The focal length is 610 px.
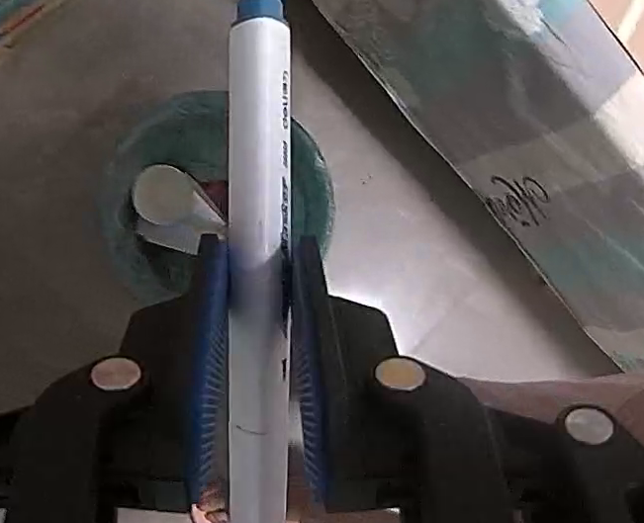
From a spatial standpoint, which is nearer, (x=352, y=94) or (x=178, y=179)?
(x=178, y=179)

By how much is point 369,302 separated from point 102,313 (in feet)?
1.313

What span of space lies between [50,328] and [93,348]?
0.069m

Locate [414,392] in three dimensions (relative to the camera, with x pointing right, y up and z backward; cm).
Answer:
(1.2, -1.8, -8.1)

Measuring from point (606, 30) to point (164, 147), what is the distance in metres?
0.511

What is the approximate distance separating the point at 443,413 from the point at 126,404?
1.61 inches

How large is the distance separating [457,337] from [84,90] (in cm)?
70.5

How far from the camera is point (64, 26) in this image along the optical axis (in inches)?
32.99

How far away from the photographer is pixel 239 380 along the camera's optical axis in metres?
0.124

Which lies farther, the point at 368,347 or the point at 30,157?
the point at 30,157

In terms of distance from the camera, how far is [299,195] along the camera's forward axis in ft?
2.308

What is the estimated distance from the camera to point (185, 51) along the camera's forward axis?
88.4 cm

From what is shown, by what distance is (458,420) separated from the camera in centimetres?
7.6

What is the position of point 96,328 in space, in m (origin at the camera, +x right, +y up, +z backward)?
(-0.322, -0.108, -0.846)

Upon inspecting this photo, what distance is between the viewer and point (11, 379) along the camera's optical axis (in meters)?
0.809

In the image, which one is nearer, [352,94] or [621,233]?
[621,233]

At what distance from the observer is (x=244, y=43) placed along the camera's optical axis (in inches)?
4.67

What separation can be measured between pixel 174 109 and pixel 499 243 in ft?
2.000

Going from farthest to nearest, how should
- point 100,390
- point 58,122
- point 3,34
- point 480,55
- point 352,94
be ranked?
point 352,94
point 58,122
point 3,34
point 480,55
point 100,390

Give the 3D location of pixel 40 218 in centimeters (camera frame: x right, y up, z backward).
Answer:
(-41.1, 4.9, -82.8)

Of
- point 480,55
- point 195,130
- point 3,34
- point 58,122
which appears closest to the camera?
point 480,55

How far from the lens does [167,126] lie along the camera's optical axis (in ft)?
2.069

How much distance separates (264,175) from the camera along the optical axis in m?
0.122
